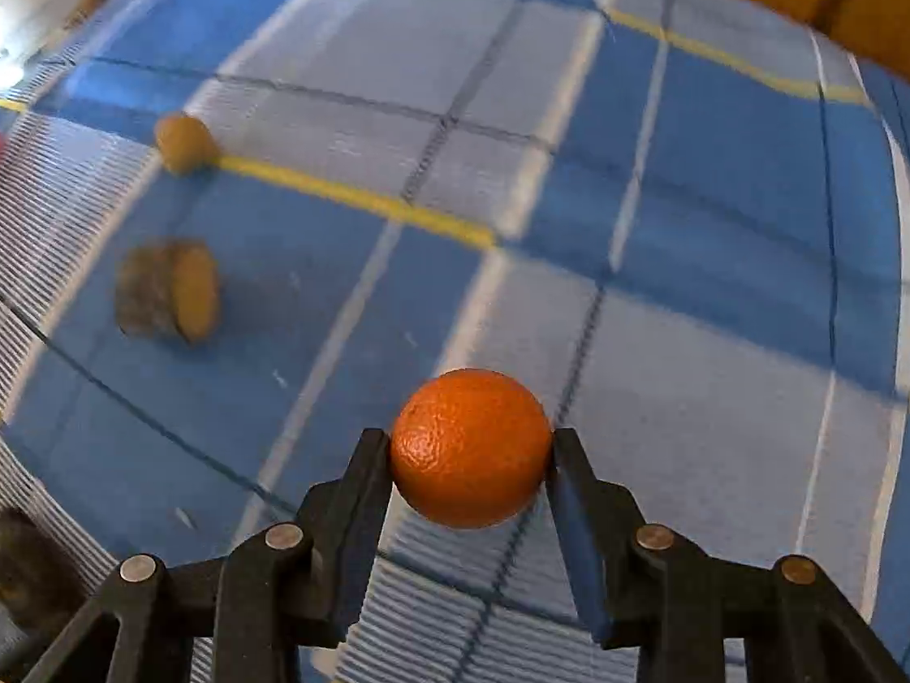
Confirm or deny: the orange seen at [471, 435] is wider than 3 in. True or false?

false

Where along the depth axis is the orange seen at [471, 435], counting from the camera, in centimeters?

10.3 cm

